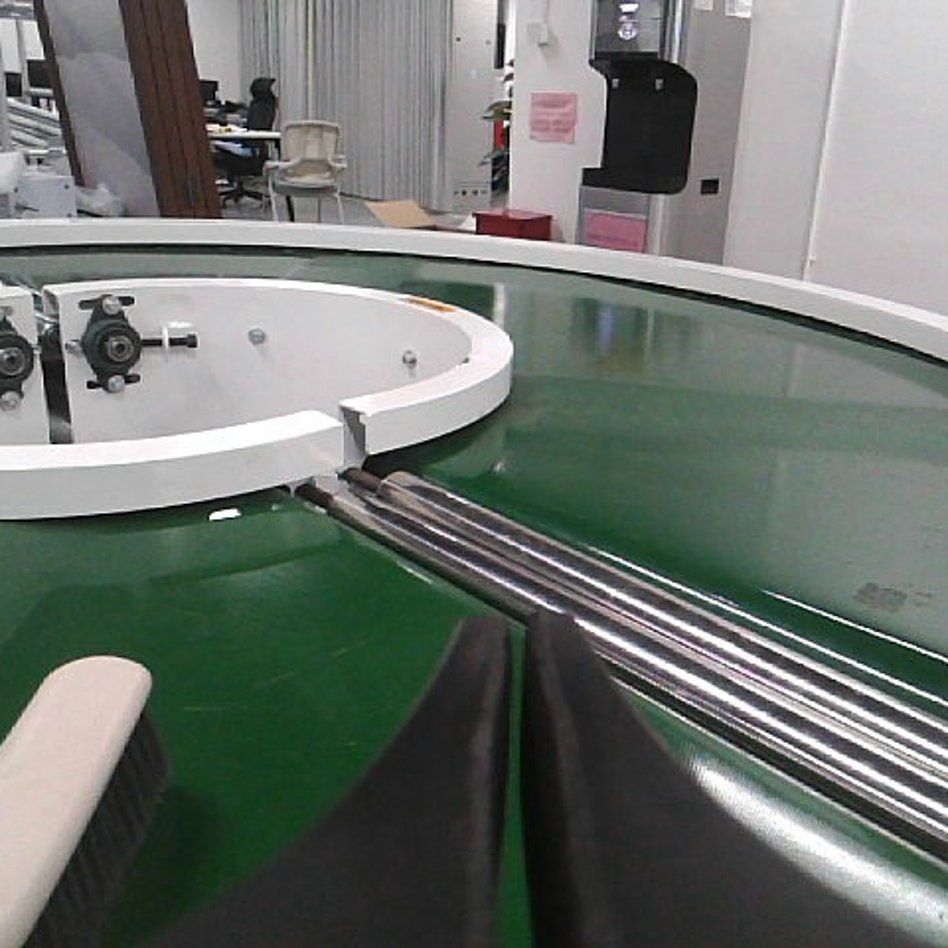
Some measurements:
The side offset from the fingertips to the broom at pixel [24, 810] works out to 0.136 meters to the left.
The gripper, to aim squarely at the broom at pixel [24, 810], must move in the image down.
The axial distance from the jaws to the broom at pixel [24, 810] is 0.121 meters.
